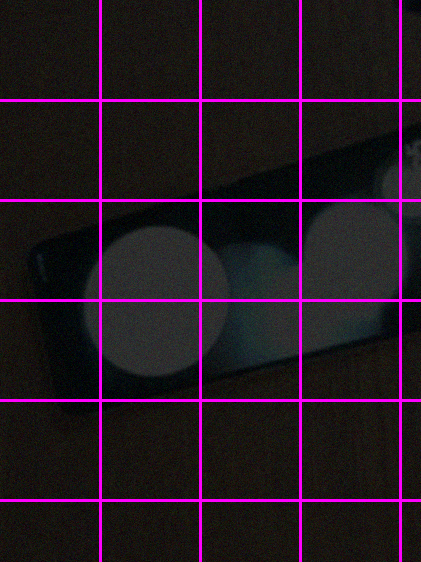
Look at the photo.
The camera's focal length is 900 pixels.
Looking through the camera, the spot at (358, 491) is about 32.2 centimetres away.
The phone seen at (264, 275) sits 33.4 centimetres from the camera.
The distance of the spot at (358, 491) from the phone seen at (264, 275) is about 8.5 centimetres.
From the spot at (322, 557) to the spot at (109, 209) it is 15.6 centimetres.
